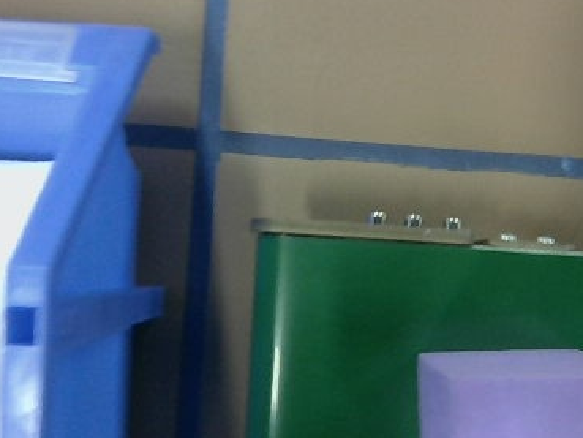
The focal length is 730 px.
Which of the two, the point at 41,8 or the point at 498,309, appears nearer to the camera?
the point at 498,309

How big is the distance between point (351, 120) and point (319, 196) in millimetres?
43

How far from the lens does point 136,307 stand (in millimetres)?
318

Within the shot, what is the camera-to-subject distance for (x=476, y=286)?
0.778 feet

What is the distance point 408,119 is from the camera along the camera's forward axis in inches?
14.66

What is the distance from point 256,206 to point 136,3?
0.121 m

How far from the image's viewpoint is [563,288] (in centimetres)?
23.6

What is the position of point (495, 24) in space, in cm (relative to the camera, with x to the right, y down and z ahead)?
(10.5, -10.1, 37.3)

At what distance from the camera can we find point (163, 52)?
37.7cm

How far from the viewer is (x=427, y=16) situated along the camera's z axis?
37.6cm

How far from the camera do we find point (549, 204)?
0.359 meters

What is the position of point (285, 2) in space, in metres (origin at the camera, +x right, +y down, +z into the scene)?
(-0.003, -0.111, 0.383)

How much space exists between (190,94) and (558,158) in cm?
18.9

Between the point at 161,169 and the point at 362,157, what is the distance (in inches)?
3.91

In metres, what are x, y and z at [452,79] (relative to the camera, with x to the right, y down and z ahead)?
(0.083, -0.072, 0.373)

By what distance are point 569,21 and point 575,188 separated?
88mm

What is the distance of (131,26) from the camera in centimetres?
38.0

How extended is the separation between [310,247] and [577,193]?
18.6 cm

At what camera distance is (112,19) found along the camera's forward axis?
38.7 centimetres

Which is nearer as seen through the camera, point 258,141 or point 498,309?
point 498,309
